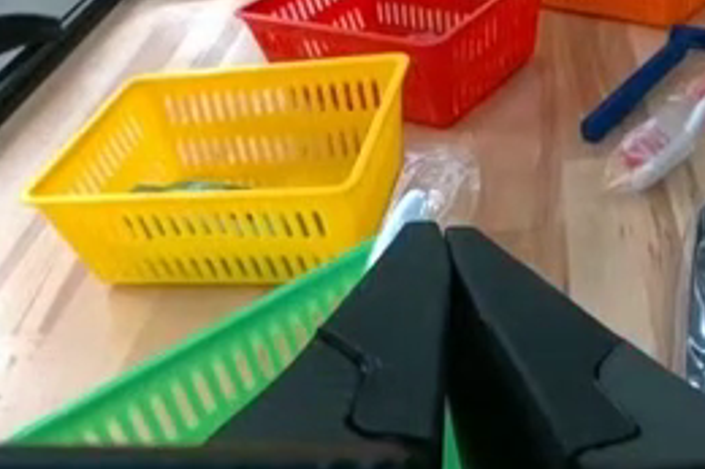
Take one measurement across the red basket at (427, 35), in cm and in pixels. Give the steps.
Real span ≈ 16.9 cm
Edges: (239, 13), (533, 48)
Span in the image = √((533 - 239)² + (48 - 13)²) = 296 px
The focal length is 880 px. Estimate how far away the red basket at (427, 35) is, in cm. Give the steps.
Depth = focal length × real span / span in the image = 880 × 16.9 / 296 = 50.2 cm
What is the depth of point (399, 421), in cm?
6.1
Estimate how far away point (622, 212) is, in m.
0.367
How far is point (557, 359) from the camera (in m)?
0.071
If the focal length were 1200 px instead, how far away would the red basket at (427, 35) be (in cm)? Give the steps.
Depth = focal length × real span / span in the image = 1200 × 16.9 / 296 = 68.5 cm
